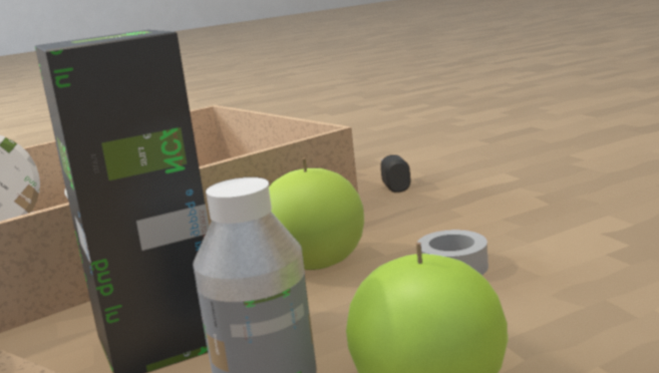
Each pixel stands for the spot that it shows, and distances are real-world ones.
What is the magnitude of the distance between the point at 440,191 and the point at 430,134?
0.787 ft

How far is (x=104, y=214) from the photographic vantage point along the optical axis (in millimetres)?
378

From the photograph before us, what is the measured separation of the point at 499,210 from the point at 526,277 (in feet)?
0.442

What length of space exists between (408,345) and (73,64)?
0.705ft

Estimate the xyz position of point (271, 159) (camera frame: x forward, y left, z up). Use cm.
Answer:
(59.1, 4.9, 2.3)

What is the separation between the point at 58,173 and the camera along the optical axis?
0.737 metres

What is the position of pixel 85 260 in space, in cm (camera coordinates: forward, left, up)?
(41.3, 14.4, -4.4)

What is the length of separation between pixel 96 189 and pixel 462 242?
0.865 feet

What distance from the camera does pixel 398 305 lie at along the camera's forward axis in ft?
1.052

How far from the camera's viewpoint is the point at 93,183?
372 mm

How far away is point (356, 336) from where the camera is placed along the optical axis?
0.334 m

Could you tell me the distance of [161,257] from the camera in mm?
398

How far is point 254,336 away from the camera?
0.332 m

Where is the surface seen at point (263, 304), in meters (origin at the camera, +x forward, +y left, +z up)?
(0.329, 0.031, -0.055)

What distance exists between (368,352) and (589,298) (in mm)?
182

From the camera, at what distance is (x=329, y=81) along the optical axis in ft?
4.705

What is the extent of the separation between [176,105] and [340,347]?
16.8 centimetres

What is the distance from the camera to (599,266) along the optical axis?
48.1 centimetres
